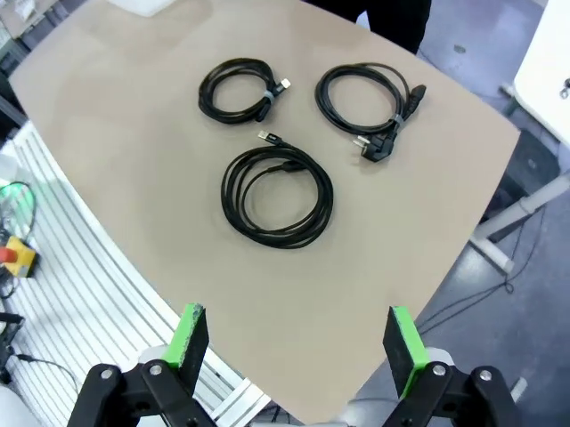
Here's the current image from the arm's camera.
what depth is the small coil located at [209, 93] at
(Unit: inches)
20

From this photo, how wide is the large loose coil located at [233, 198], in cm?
17

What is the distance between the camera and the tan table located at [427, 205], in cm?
44

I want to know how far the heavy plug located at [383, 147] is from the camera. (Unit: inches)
18

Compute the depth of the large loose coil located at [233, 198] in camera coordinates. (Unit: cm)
46

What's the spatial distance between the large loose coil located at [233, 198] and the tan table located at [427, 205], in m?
0.29

